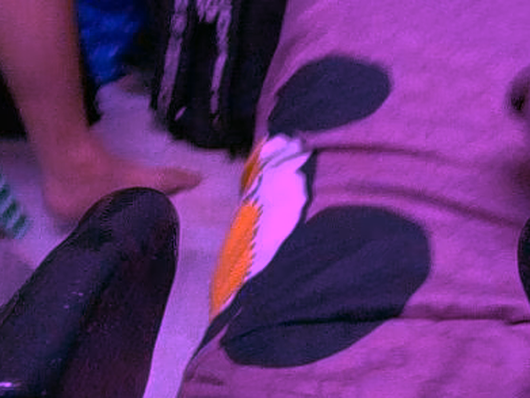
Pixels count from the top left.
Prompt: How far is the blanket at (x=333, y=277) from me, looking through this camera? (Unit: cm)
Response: 24.4 cm

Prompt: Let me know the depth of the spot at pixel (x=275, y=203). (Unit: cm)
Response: 31.2 cm

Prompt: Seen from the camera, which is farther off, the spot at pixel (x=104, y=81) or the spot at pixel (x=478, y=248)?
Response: The spot at pixel (x=104, y=81)

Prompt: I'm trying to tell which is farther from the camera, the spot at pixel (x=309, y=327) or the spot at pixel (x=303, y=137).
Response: The spot at pixel (x=303, y=137)

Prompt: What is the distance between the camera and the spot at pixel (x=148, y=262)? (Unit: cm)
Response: 8.5 cm

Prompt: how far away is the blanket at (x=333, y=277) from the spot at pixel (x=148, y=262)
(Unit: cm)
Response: 16.8 cm

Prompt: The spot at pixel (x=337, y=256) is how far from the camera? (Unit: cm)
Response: 25.4 cm

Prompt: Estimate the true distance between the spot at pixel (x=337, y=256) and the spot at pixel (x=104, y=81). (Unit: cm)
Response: 110.2 cm

